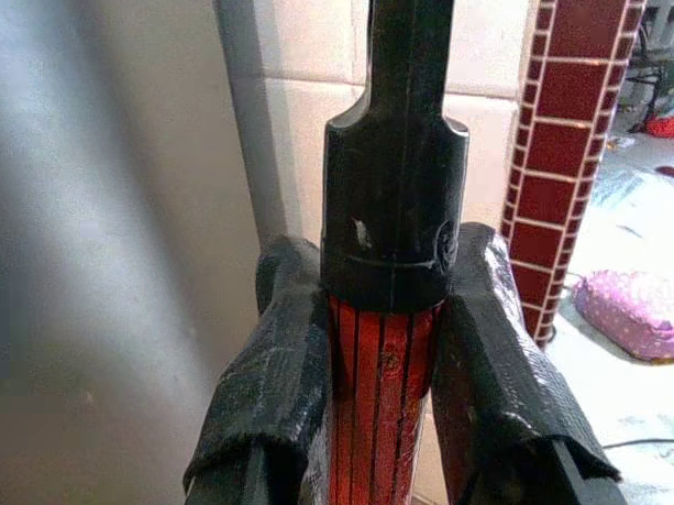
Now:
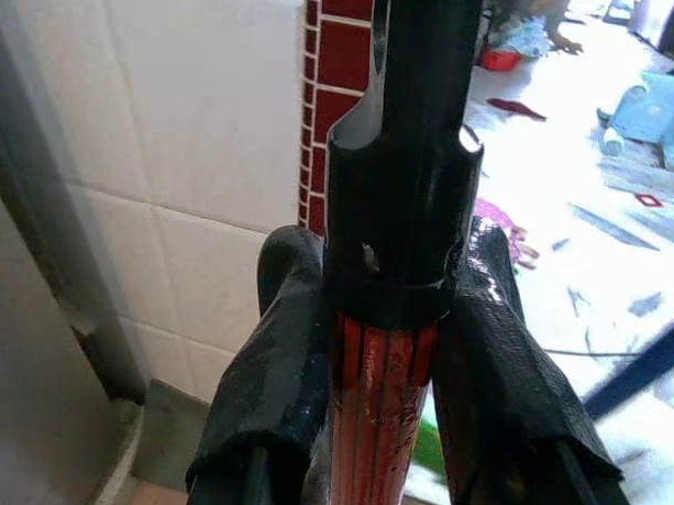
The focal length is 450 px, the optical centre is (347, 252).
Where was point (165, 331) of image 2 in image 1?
hidden
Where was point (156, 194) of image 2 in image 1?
hidden
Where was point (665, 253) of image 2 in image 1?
out of view
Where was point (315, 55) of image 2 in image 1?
[523, 147]
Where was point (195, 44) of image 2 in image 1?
hidden
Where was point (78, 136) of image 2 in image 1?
[309, 209]
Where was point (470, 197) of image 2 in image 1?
on the gripper
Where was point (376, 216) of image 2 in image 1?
on the gripper
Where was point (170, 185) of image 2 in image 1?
hidden
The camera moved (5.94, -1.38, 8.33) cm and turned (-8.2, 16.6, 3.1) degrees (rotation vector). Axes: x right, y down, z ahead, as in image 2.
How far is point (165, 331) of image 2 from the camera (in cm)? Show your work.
Same point in image 1: hidden, so can't triangulate
Depth ≈ 68.5 cm
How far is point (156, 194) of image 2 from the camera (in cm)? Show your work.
Same point in image 1: hidden, so can't triangulate
Depth ≈ 50.7 cm
